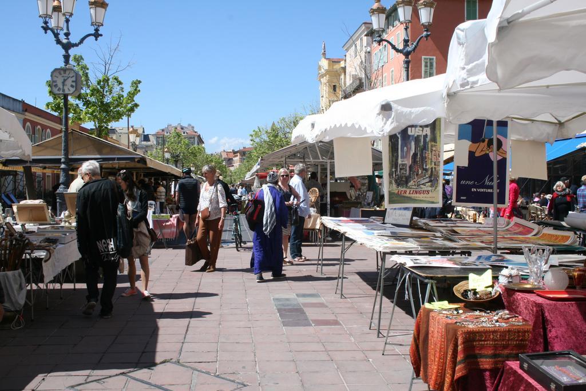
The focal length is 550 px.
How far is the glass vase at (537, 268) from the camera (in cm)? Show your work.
Opposite edges: (536, 246), (536, 286)
Actual size ≈ 26.2 cm
Size in pixels = 286 − 246 = 40 px
Depth = focal length × actual size ÷ size in pixels = 550 × 26.2 ÷ 40 = 360.2 cm
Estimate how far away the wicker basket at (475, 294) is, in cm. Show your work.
Opposite edges: (452, 289), (499, 295)
Actual size ≈ 32.8 cm
Size in pixels = √((499 − 452)² + (295 − 289)²) = 47 px
Depth = focal length × actual size ÷ size in pixels = 550 × 32.8 ÷ 47 = 383.8 cm
